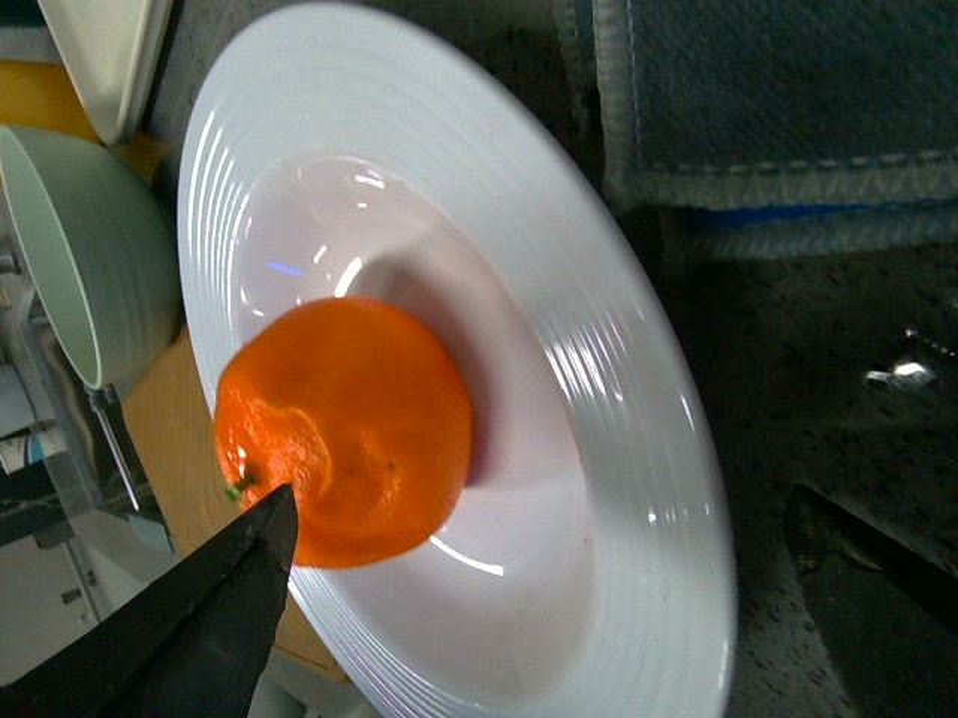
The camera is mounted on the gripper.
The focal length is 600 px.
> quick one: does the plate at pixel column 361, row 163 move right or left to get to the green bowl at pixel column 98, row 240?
left
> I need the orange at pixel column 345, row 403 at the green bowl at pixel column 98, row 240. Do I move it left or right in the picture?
left
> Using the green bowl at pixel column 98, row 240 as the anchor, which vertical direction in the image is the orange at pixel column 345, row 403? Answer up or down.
down
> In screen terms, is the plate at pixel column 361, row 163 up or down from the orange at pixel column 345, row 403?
up
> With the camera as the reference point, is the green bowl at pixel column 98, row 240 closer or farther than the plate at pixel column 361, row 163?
farther
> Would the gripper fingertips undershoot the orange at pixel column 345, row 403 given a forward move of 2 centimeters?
yes
